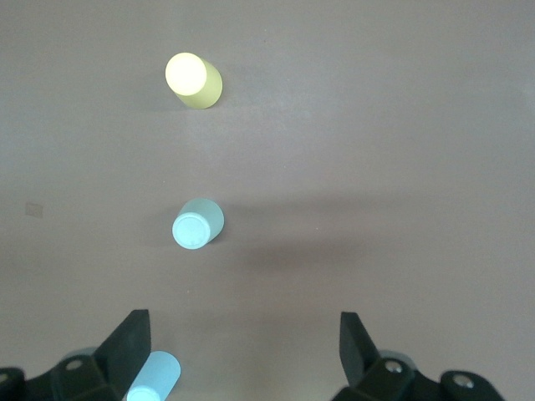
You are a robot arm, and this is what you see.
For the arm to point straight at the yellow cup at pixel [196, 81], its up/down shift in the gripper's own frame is 7 in up.
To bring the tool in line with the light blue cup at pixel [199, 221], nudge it left.
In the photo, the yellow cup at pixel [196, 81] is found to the left of the gripper.
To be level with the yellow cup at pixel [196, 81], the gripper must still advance 12 in.
